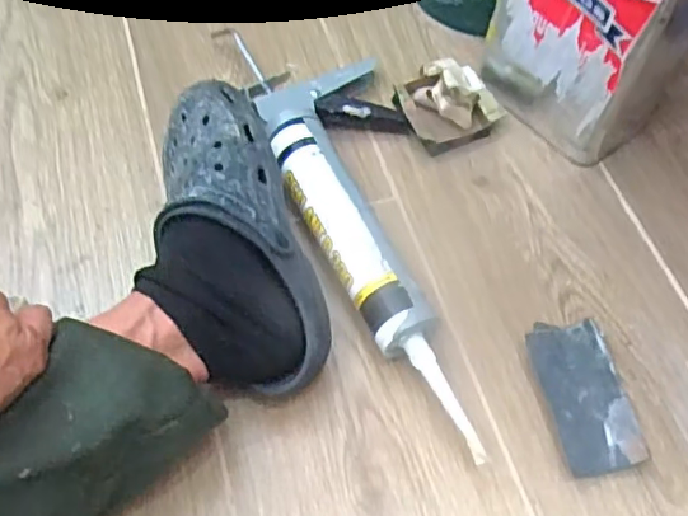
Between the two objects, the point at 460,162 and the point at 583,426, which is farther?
the point at 460,162

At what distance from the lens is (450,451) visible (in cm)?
53.7

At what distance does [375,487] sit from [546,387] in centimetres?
15.0

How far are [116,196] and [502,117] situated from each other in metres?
0.37

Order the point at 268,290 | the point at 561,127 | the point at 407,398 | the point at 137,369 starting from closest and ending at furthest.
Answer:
the point at 137,369 < the point at 268,290 < the point at 407,398 < the point at 561,127

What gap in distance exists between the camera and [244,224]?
511 mm

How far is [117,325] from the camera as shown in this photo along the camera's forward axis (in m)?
0.46

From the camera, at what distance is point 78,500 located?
0.41m

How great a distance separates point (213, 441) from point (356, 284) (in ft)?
0.52

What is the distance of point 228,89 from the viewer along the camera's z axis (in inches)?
22.89

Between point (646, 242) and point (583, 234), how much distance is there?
5.8cm

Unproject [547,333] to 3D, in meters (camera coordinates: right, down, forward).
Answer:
(0.160, 0.060, 0.570)

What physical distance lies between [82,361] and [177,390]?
5.7 cm

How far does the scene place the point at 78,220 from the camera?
63.1cm

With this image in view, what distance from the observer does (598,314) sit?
0.60 m

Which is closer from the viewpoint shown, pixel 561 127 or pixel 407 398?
pixel 407 398

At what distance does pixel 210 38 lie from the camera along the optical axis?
0.74 metres

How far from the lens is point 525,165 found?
67.8cm

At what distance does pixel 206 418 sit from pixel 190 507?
87 millimetres

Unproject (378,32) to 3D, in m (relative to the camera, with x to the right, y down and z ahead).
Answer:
(0.037, -0.242, 0.774)

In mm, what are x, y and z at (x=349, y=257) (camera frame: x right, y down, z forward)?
(4, -1, 572)

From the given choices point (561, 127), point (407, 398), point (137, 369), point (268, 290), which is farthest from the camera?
point (561, 127)

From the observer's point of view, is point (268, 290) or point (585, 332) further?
point (585, 332)
